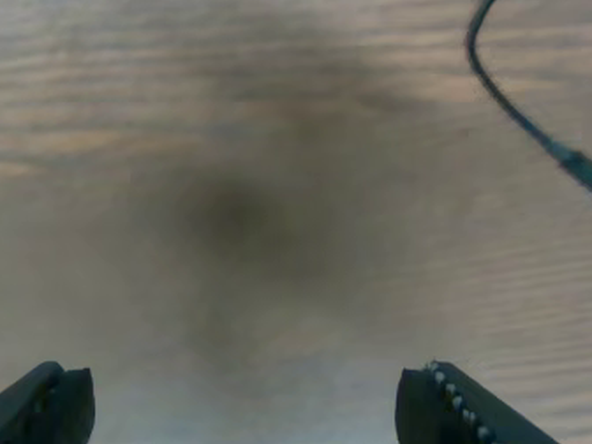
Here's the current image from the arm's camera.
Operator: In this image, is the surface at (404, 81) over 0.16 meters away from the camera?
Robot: yes
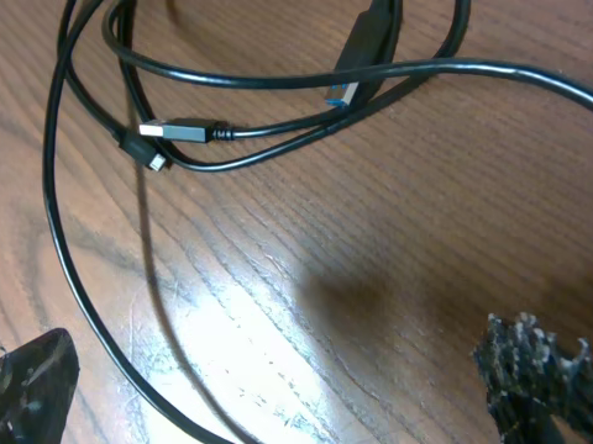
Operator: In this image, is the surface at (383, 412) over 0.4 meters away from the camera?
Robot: no
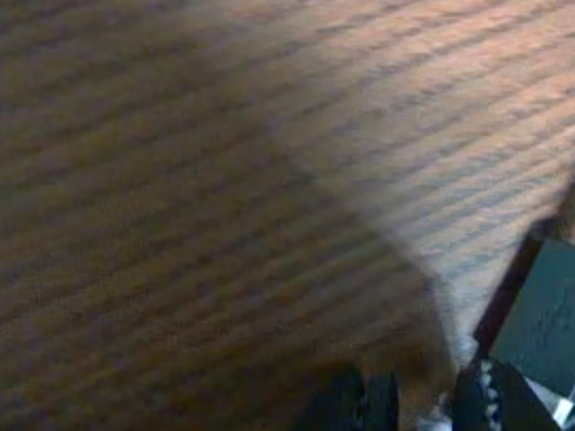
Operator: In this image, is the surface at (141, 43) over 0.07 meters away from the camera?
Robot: yes
